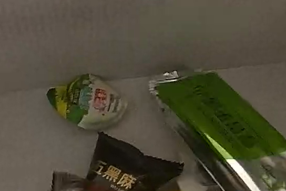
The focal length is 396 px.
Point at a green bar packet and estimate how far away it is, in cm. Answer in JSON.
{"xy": [224, 131], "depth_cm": 21.6}
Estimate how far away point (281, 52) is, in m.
0.257
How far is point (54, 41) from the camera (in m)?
0.220
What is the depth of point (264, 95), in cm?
26.9
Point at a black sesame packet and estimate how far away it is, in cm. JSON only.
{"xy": [130, 174], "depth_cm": 22.3}
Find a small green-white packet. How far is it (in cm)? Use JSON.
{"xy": [89, 103], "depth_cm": 25.1}
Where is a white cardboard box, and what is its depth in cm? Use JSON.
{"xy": [120, 11], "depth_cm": 20.2}
